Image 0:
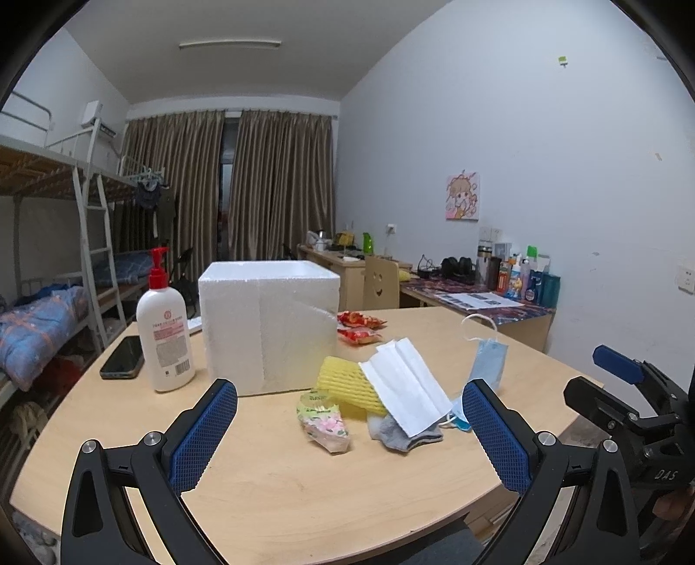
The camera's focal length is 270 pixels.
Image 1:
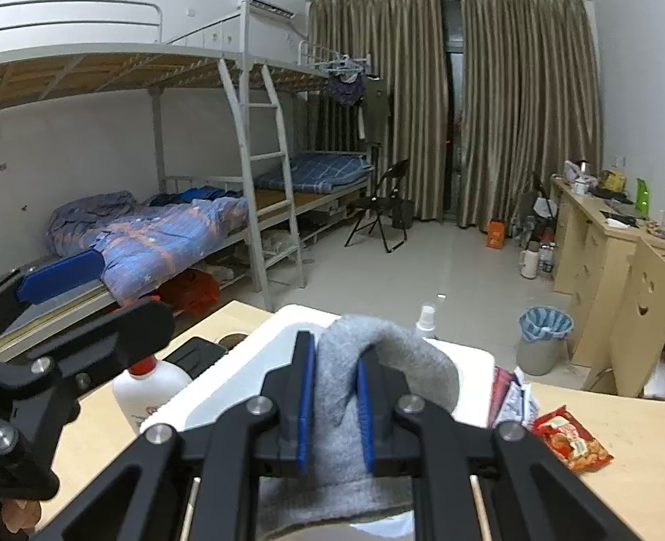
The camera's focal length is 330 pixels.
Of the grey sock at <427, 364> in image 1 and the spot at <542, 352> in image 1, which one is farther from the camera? spot at <542, 352> in image 1
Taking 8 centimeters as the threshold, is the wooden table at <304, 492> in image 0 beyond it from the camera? Yes
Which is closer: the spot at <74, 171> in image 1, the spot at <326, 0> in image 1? spot at <74, 171> in image 1
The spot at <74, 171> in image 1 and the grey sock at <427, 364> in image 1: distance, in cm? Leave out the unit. 237.1
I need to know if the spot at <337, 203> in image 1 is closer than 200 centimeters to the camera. No
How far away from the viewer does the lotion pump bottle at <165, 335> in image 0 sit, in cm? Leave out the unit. 29.3
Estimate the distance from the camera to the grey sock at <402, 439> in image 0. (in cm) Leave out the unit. 25.5
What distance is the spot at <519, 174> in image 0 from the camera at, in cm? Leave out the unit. 105.2
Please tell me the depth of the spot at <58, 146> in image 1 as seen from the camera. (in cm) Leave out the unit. 144.7
